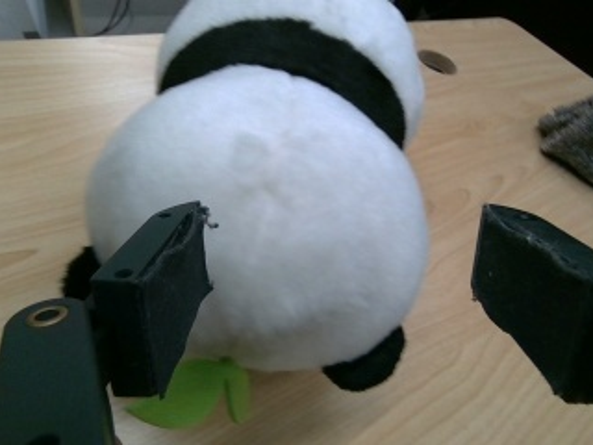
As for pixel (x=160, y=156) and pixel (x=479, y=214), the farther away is pixel (x=479, y=214).
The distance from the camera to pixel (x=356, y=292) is 131 mm.
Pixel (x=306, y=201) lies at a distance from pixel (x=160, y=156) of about 48 mm.
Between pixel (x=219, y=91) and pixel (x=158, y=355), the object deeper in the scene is pixel (x=219, y=91).
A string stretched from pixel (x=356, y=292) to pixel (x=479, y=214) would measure 213 mm.
